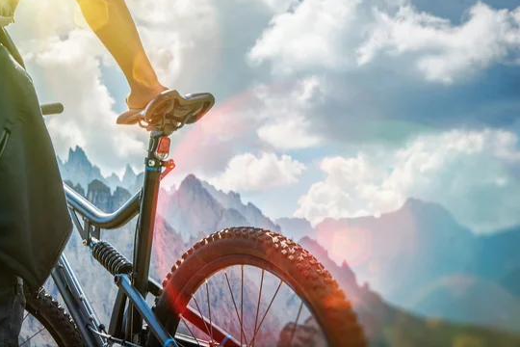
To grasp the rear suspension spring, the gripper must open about 0.05 m.
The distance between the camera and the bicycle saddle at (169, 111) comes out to 1.59 m.
